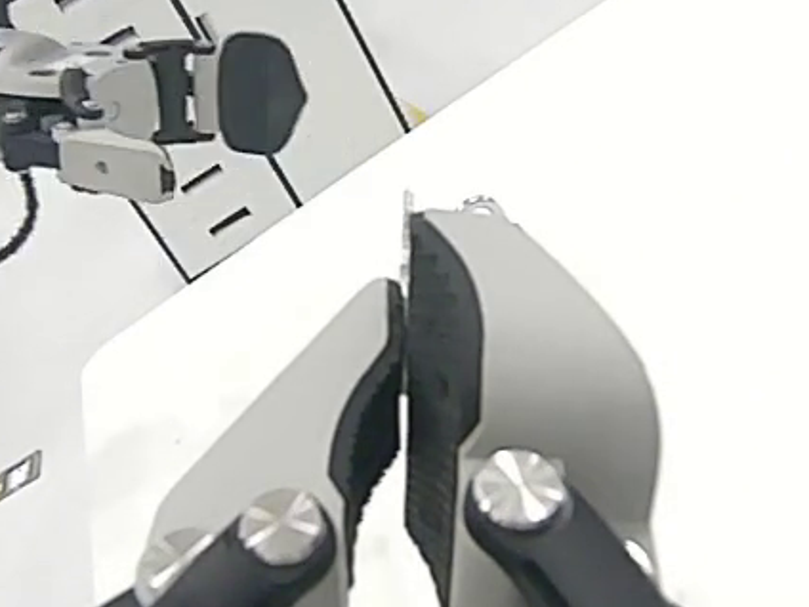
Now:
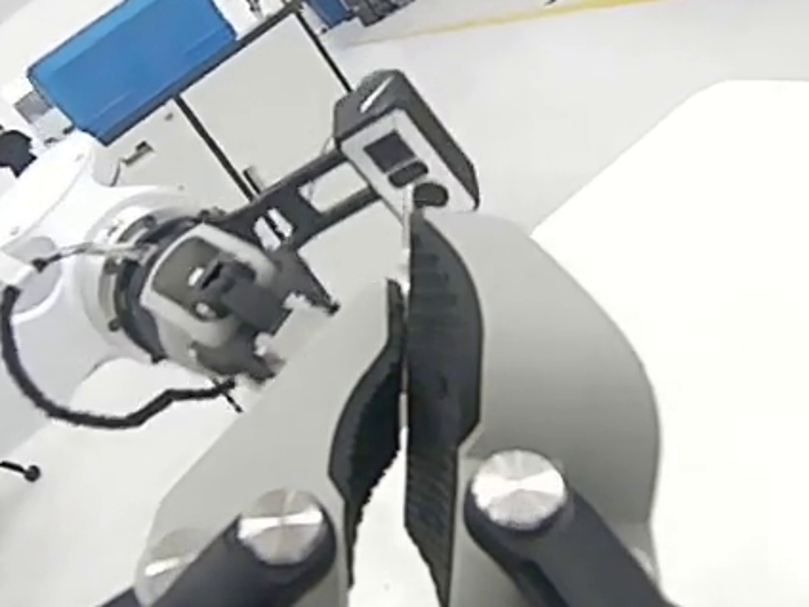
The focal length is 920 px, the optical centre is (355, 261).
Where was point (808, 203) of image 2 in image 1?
[735, 87]
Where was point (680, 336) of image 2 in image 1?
[602, 196]
